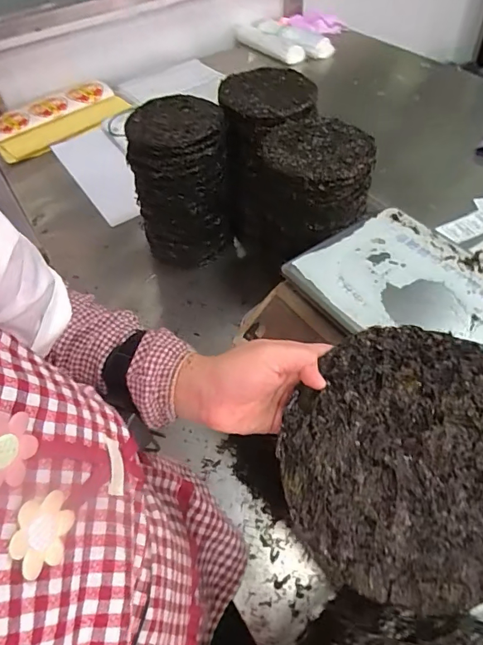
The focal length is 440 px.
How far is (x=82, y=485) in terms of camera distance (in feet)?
0.901

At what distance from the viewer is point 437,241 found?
638 mm

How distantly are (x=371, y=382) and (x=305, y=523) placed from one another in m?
0.118

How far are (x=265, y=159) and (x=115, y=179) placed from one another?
0.832 metres

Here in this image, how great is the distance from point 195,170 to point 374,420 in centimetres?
65.2

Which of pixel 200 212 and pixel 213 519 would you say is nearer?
pixel 213 519

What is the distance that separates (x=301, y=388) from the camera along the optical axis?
1.189 feet

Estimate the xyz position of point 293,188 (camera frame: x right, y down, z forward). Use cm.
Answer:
(9.1, -23.4, 75.8)

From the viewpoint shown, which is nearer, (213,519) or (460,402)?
(460,402)

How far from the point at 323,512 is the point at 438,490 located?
8.4 cm

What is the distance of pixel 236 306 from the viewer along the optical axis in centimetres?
93.5

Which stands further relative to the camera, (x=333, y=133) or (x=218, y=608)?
(x=333, y=133)

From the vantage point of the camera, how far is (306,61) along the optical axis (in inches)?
68.26

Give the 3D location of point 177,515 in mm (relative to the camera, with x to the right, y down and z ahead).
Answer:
(-67, 202, 462)

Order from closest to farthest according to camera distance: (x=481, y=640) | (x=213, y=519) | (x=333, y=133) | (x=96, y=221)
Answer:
(x=481, y=640), (x=213, y=519), (x=333, y=133), (x=96, y=221)

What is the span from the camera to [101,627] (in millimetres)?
258

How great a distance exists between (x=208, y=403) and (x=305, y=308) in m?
0.310

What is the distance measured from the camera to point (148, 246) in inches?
41.37

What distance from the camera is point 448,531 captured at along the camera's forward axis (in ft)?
1.020

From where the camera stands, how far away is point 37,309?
0.364 meters

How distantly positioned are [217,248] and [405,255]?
0.499 meters

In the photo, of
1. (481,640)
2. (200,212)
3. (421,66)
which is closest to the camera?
(481,640)

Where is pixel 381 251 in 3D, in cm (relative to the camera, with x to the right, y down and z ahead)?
(20.6, -10.5, 64.1)
